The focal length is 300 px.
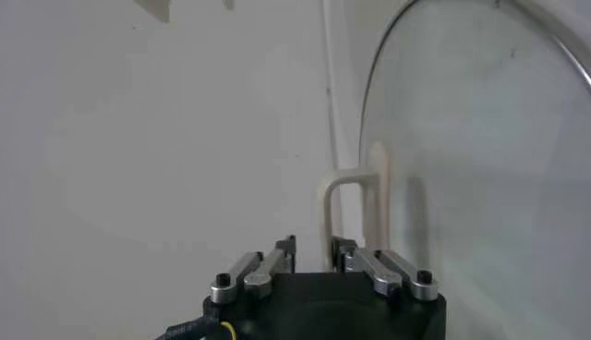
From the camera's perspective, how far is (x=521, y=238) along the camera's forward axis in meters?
0.12

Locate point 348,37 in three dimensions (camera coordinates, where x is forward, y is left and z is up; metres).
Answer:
(0.365, -0.060, 0.163)

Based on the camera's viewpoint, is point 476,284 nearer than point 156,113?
Yes

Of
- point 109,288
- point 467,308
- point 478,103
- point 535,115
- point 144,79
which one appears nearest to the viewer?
point 535,115

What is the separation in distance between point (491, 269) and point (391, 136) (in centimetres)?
13.6

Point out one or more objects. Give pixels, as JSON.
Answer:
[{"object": "glass", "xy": [480, 166]}, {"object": "handle", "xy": [326, 214]}]

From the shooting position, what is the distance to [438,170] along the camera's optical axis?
18.5 cm

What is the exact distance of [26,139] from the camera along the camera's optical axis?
0.51 metres

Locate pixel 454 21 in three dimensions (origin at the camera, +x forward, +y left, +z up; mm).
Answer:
(149, -78, 75)

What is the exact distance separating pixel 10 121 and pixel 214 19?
0.38m

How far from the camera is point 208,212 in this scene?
1.833 feet

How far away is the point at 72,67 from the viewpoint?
0.50 meters

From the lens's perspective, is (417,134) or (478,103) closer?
(478,103)

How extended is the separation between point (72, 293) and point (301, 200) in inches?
18.34

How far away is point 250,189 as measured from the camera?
55.7 centimetres

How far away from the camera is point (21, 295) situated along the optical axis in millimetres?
557

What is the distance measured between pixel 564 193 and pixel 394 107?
15.2cm

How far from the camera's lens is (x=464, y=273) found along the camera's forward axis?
6.63 inches
